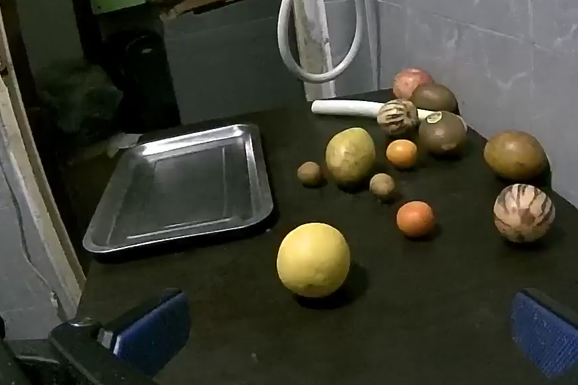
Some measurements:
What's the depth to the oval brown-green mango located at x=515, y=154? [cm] About 51.2 centimeters from the camera.
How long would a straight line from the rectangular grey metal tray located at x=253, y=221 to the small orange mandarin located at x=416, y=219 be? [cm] I get 16.1 centimeters.
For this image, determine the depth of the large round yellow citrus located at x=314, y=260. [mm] Approximately 368 millimeters.
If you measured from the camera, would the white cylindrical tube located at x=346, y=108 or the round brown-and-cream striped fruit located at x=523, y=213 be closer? Should be the round brown-and-cream striped fruit.
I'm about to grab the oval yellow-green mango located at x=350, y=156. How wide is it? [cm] Maybe 5.7 centimeters.
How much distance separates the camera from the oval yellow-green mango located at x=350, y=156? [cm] Estimated at 54.0 centimeters.
